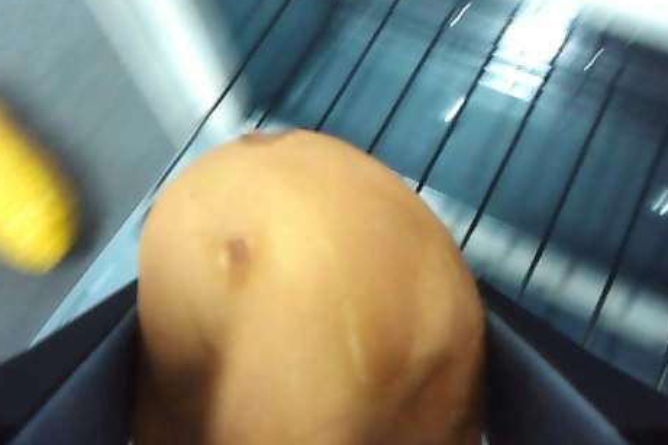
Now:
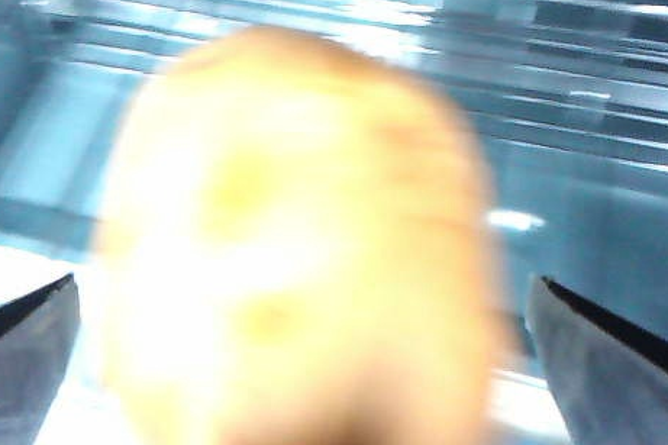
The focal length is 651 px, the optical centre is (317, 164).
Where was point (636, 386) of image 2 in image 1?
on the gripper
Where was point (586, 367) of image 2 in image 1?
on the gripper
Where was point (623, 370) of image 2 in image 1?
on the gripper
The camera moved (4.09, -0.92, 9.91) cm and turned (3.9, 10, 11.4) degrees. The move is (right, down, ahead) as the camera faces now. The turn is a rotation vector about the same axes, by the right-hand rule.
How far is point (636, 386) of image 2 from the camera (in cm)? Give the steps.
Same point in image 1: it moves with the camera, so can't triangulate
Estimated depth ≈ 8.4 cm
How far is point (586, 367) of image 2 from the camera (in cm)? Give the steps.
Same point in image 1: it moves with the camera, so can't triangulate
Estimated depth ≈ 9.3 cm
